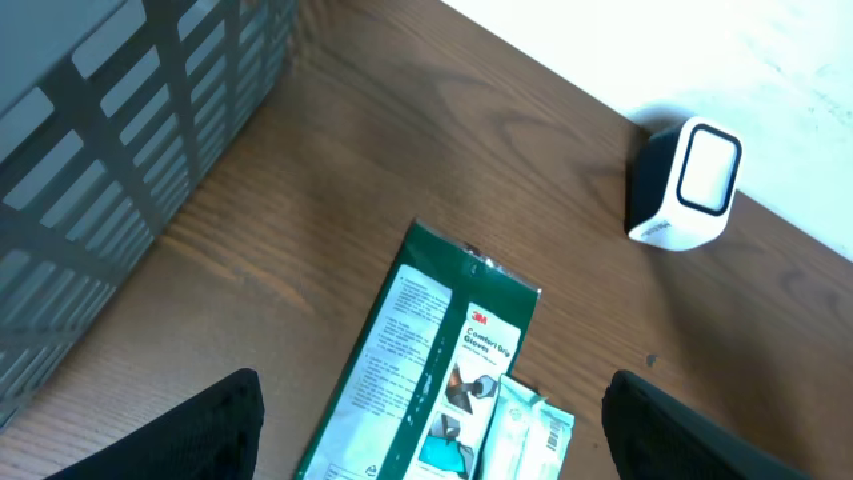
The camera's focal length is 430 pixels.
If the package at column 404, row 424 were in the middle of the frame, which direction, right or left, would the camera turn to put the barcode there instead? right
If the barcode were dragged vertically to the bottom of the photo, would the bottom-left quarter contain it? no
